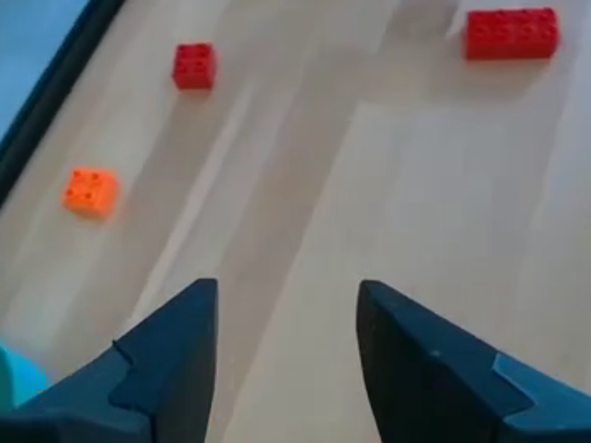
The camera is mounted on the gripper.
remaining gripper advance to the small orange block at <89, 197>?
29.9 cm
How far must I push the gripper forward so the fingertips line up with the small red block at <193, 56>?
37.3 cm
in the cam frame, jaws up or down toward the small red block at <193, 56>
Up
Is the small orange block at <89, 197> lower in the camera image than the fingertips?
No
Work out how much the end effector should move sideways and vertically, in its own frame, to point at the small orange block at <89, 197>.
12.5 cm left / 7.5 cm down
